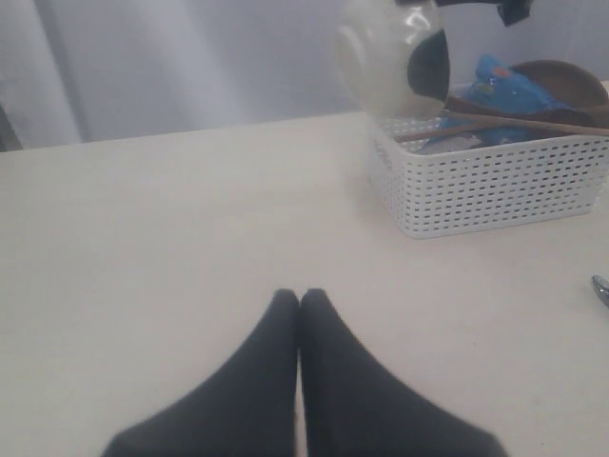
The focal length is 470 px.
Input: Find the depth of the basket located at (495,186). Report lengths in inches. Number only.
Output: 17.8
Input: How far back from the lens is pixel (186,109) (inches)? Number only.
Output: 28.0
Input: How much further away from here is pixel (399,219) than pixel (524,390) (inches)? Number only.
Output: 6.3
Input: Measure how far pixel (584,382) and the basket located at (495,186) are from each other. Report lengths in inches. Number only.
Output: 7.4
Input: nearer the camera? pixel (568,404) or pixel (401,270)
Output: pixel (568,404)
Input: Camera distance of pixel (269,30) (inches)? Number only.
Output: 26.2
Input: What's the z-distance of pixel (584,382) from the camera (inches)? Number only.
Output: 12.8
